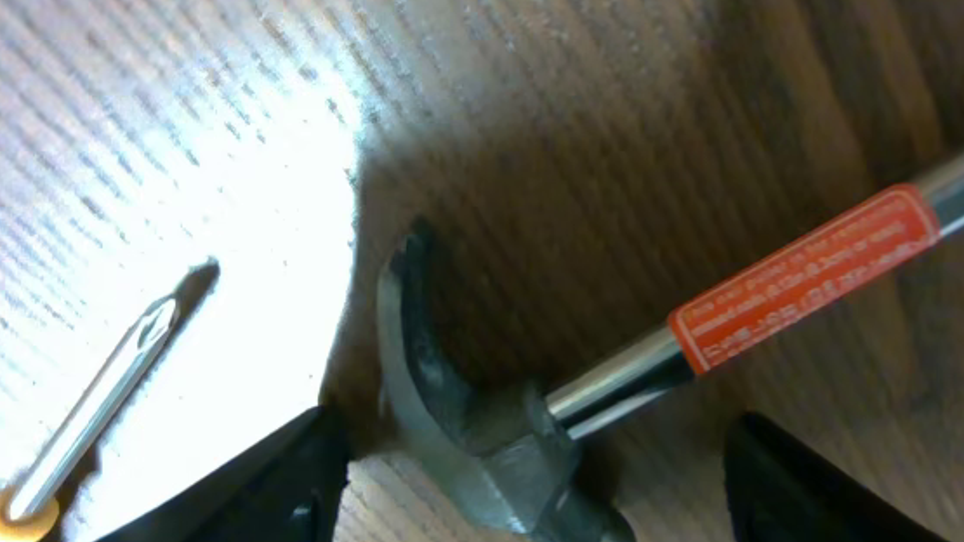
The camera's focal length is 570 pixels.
Left/right offset of the hammer with respect to the end effector in centimetres?
0.6 to the left
I need to line up with the screwdriver. How far sideways in centimetres?
8.3 to the left
